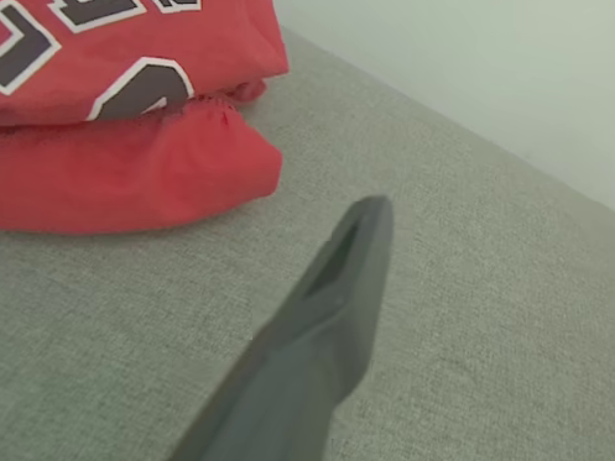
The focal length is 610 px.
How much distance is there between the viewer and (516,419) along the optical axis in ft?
0.83

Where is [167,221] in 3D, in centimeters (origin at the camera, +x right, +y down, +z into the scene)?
(-5.1, -0.4, 25.6)

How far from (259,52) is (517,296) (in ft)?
0.59

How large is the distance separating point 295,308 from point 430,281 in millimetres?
218

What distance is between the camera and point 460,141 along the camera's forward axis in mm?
439

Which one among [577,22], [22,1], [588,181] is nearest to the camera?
[22,1]

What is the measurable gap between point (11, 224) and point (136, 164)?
44 mm

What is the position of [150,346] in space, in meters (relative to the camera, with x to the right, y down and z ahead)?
(-0.052, 0.040, 0.235)

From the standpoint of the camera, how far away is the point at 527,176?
1.434ft

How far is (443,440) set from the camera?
0.779ft

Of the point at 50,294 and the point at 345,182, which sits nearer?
the point at 50,294

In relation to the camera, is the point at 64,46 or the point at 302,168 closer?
the point at 64,46

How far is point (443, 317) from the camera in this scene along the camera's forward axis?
283 mm

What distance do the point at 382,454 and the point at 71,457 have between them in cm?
9.9

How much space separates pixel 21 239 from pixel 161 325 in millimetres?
59

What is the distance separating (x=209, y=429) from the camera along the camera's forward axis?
7.2cm

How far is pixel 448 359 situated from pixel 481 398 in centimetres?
2.3

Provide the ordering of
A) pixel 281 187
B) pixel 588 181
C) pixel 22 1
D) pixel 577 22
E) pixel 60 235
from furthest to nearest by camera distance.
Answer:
pixel 588 181, pixel 577 22, pixel 281 187, pixel 60 235, pixel 22 1

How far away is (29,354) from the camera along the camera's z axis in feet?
0.73

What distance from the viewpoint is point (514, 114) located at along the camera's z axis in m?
0.61

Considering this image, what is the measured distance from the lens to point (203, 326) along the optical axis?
0.25m

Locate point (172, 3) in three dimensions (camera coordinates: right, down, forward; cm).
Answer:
(-5.2, -9.1, 25.5)
